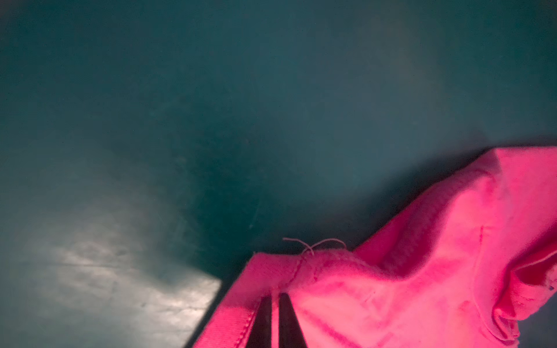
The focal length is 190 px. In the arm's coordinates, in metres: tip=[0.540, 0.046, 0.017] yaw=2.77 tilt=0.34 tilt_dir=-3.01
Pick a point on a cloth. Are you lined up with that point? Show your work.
Cloth: pixel (453, 273)
Going straight down, the gripper lands at: (270, 293)
Error right in the image ≈ 0.125 m
Error up in the image ≈ -0.012 m, ignoring height (the point only appears above the landing spot because of the viewpoint)
Image right, in the arm's axes = (cos(yaw), sin(yaw)) = (cos(2.77), sin(2.77)) = (-0.932, 0.363)
Image up, in the arm's axes = (-sin(yaw), cos(yaw)) = (-0.363, -0.932)
Move = error right × image right + error up × image up = 0.125 × (-0.932, 0.363) + (-0.012) × (-0.363, -0.932) = (-0.112, 0.057) m
Goal = tip + move = (0.540, 0.046) + (-0.112, 0.057) = (0.428, 0.103) m
Length of the move = √((-0.112)² + 0.057²) = 0.126 m
Lined up (within 0.02 m)? 0.126 ≥ 0.02, so no
